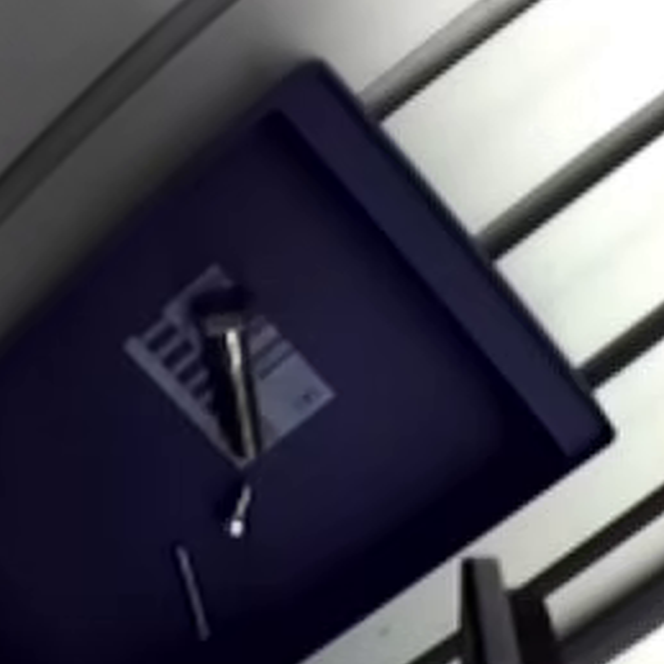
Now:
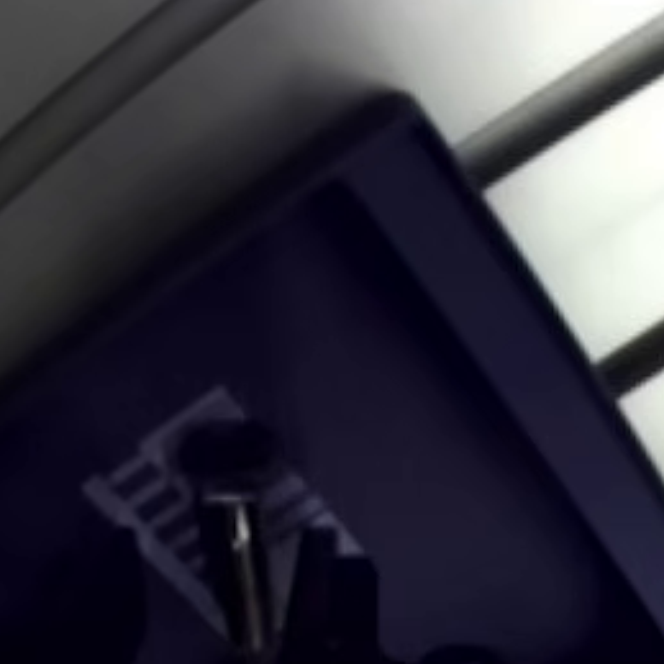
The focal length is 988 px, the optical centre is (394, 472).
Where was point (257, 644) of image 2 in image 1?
[251, 457]
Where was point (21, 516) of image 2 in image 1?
[81, 373]
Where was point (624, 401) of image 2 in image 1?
[499, 262]
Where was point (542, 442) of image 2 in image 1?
[426, 271]
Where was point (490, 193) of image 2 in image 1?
[387, 122]
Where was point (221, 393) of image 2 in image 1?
[216, 269]
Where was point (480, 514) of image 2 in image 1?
[403, 348]
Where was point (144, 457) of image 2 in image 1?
[166, 320]
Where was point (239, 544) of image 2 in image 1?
[234, 369]
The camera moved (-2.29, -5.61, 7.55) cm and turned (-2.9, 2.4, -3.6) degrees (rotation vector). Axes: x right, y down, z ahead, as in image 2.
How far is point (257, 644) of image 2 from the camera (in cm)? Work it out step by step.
In image 1: (251, 457)
Lens distortion: small
With the camera's turn undone = (251, 457) rotated by (2.9, -2.4, 3.6) degrees = (211, 396)
Disparity in y = 396 - 644 = -248 px
Pixels from centre = 396 - 472 = -76 px
Depth = (focal length × move down - pixels from centre × move ahead) / disparity = (988 × (-5.61) - (-76) × 7.55) / (-248) = (-5542.68 - (-573.8)) / (-248) = -4968.88 / (-248) = 20.0 cm
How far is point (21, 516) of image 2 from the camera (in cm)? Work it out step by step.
In image 1: (81, 373)
Lens distortion: too large to triangulate
Depth ≈ 18.6 cm
